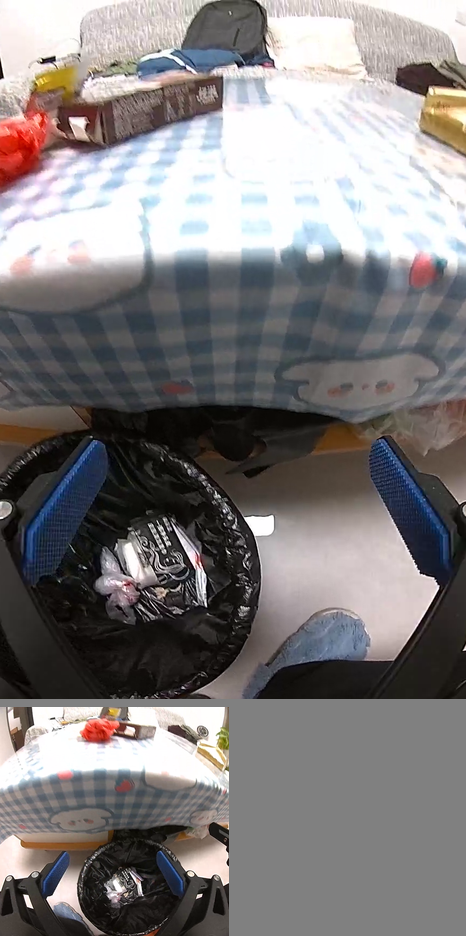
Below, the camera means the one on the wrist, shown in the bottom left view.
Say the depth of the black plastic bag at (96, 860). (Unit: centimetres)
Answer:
Approximately 26.3 centimetres.
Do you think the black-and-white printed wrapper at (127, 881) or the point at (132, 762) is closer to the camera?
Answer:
The point at (132, 762) is nearer the lens.
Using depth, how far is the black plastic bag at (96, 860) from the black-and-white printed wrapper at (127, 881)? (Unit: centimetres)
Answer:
25.2 centimetres
